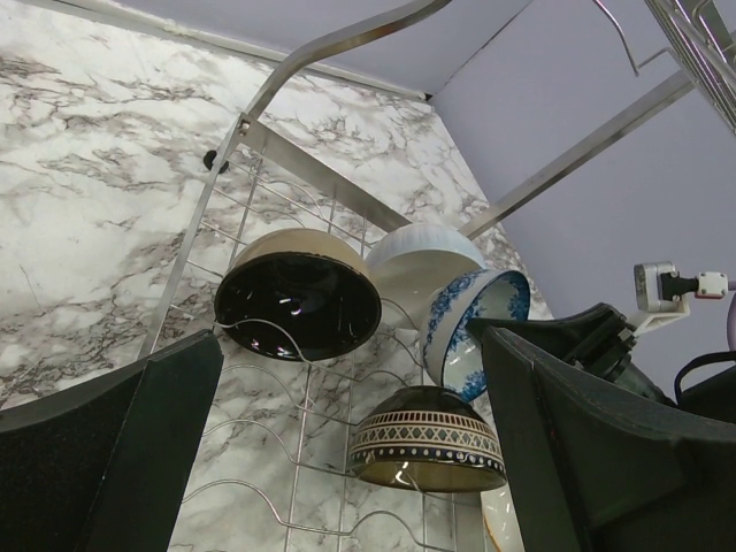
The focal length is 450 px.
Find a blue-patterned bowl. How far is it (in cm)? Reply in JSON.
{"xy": [441, 359], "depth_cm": 33.0}
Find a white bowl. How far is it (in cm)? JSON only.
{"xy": [420, 258], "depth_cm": 37.5}
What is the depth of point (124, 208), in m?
0.353
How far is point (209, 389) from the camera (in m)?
0.140
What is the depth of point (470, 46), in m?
0.837
